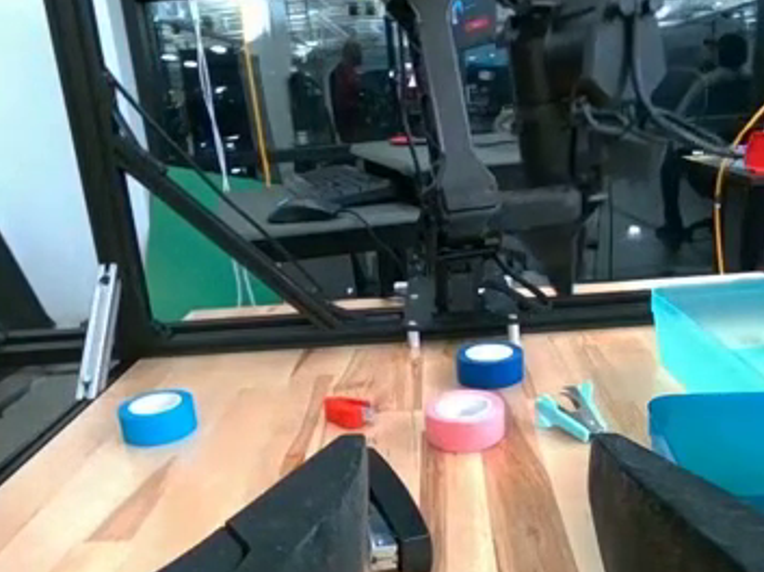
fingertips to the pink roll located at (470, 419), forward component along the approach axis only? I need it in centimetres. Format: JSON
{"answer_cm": 37.0}

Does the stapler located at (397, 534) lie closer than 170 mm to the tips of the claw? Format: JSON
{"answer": false}

